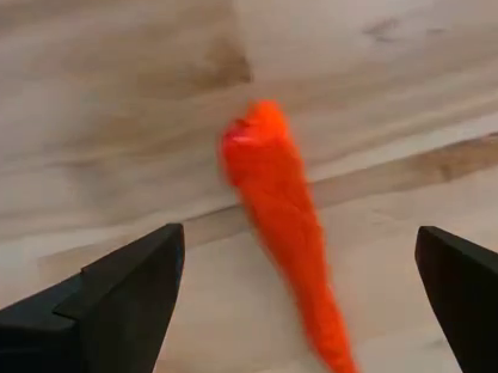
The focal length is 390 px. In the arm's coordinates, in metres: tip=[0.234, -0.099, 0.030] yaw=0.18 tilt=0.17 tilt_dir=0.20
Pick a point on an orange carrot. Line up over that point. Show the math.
Orange carrot: pixel (262, 159)
Spot straight below the gripper: (283, 192)
Gap right in the image: about -0.008 m
Gap up in the image: about 0.013 m
Image right, in the arm's axes = (cos(yaw), sin(yaw)) = (cos(0.18), sin(0.18)) = (0.984, 0.179)
Image up, in the arm's axes = (-sin(yaw), cos(yaw)) = (-0.179, 0.984)
Move = gap right * image right + gap up * image up = -0.008 * (0.984, 0.179) + 0.013 * (-0.179, 0.984) = (-0.010, 0.011) m
Target = tip + move = (0.234, -0.099) + (-0.010, 0.011) = (0.224, -0.088) m
Distance to move = sqrt((-0.010)^2 + 0.011^2) = 0.015 m
Lined up before the move (within 0.02 m)? 0.015 < 0.02, so yes
